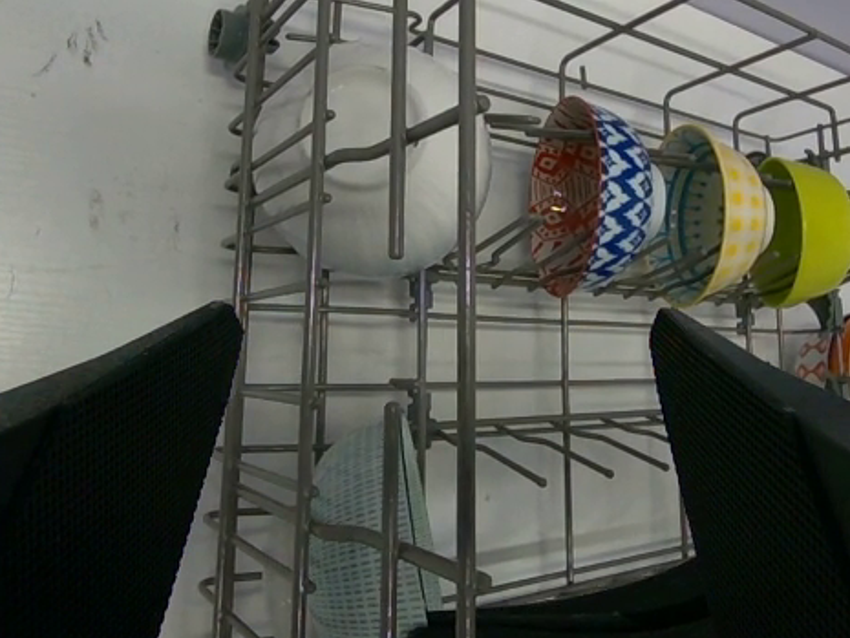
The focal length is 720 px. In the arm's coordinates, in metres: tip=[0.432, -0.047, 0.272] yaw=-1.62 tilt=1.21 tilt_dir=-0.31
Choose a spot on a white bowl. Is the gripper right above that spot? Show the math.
White bowl: pixel (357, 66)
Going straight down, the gripper lands at: (162, 370)
Offset right in the picture ≈ 0.041 m
Offset up in the picture ≈ 0.129 m
Picture right, in the arm's axes = (cos(yaw), sin(yaw)) = (cos(-1.62), sin(-1.62)) = (-0.049, -0.999)
Picture up, in the arm's axes = (-sin(yaw), cos(yaw)) = (0.999, -0.049)
Move = offset right × picture right + offset up × picture up = 0.041 × (-0.049, -0.999) + 0.129 × (0.999, -0.049) = (0.127, -0.047) m
New position = tip + move = (0.432, -0.047) + (0.127, -0.047) = (0.559, -0.094) m
Distance to move = √(0.127² + (-0.047)²) = 0.135 m
Lined up (within 0.02 m)? 0.135 ≥ 0.02, so no
